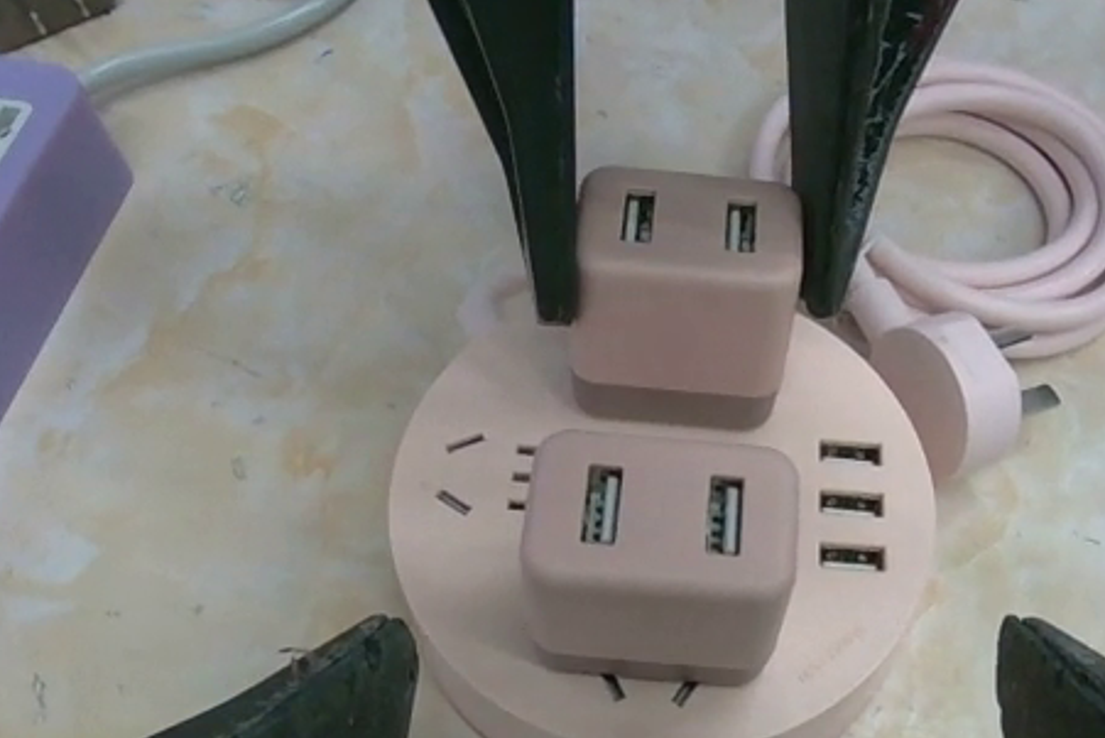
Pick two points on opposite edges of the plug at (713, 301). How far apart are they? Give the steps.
Actual size ~ 3.7 cm
Edges: (580, 290), (795, 309)
Size in pixels = sqrt((795 - 580)**2 + (309 - 290)**2) = 216 px
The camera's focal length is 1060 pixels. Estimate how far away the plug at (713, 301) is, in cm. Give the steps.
Distance = focal length * actual size / size in pixels = 1060 * 3.7 / 216 = 18.2 cm
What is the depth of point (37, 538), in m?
0.229
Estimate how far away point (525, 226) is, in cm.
16.9
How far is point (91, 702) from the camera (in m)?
0.213
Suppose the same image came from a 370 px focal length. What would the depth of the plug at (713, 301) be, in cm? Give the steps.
Distance = focal length * actual size / size in pixels = 370 * 3.7 / 216 = 6.3 cm
